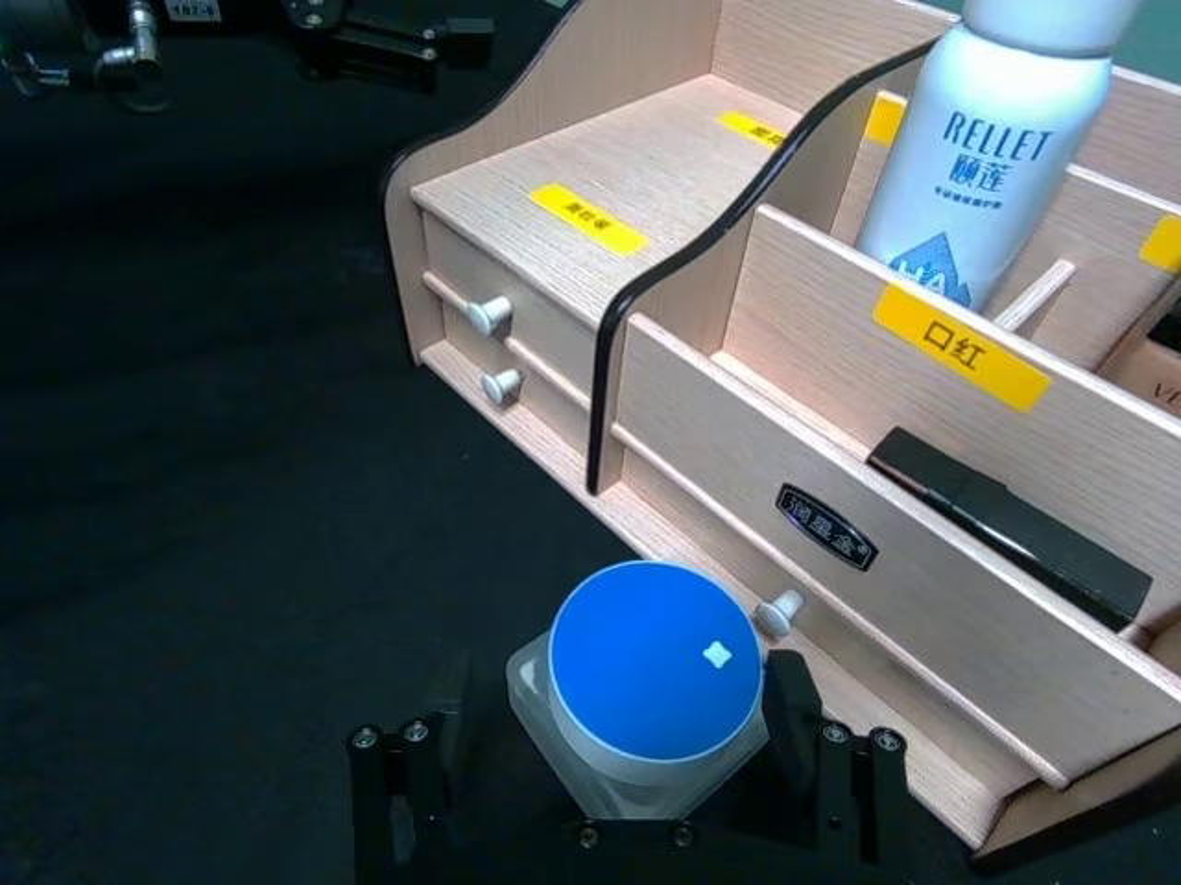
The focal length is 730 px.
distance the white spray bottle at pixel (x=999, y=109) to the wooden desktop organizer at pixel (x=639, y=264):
10.9 cm
